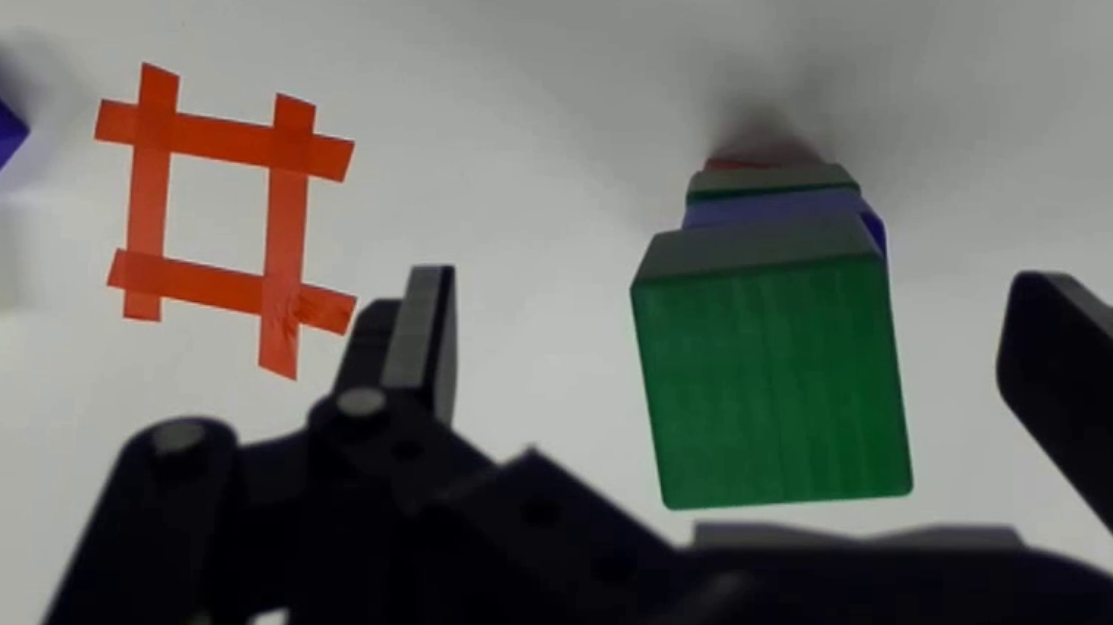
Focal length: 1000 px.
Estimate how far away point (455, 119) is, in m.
0.414
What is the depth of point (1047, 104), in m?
0.368
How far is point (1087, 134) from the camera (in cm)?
36.7
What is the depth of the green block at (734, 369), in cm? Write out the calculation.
Physical size ≈ 4.8 cm
Opposite edges: (645, 380), (894, 350)
Apparent size = √((894 − 645)² + (380 − 350)²) = 251 px
Depth = focal length × physical size ÷ apparent size = 1000 × 4.8 ÷ 251 = 19.1 cm
